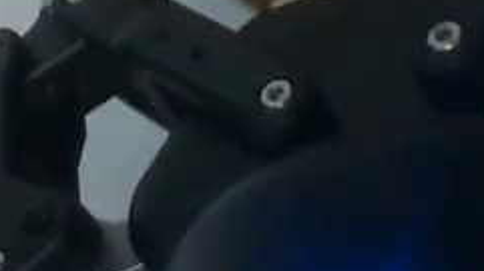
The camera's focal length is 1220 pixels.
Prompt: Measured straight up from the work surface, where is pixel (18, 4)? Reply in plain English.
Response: Its height is 0 mm.

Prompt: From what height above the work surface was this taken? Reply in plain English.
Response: It's 328 mm up.

